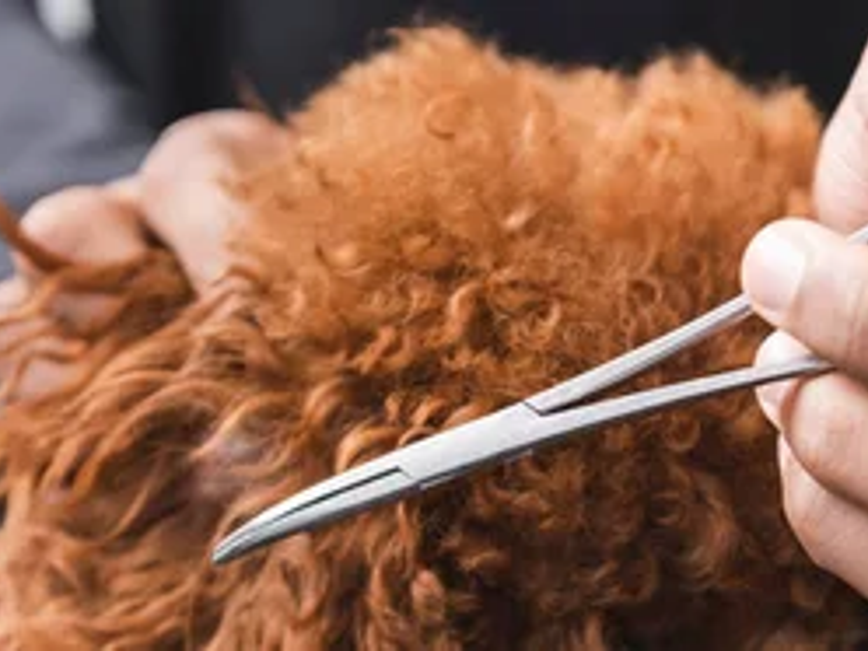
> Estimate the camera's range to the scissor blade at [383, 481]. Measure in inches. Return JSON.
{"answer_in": 22.1}
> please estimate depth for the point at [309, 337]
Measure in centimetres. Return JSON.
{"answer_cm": 59.7}
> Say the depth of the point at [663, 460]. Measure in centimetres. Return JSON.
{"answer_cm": 59.5}
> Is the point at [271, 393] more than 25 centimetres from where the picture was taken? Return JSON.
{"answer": true}
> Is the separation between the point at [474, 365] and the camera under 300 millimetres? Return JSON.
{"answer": false}
